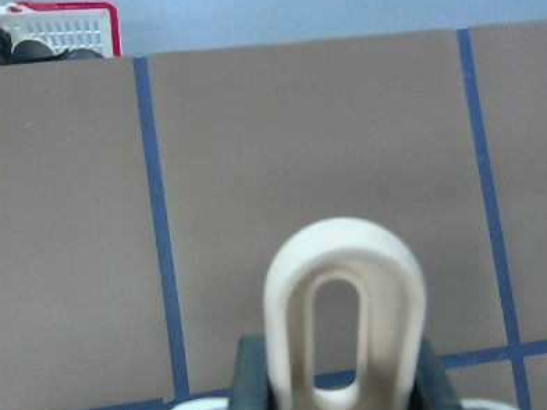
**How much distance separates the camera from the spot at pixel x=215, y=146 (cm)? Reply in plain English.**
I'd say 46.2 cm.

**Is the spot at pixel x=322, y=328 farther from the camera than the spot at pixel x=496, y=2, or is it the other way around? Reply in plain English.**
The spot at pixel x=496, y=2 is further away.

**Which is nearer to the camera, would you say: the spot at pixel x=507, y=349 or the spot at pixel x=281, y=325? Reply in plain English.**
The spot at pixel x=281, y=325 is closer to the camera.

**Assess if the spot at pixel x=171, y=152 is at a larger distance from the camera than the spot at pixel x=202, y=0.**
No

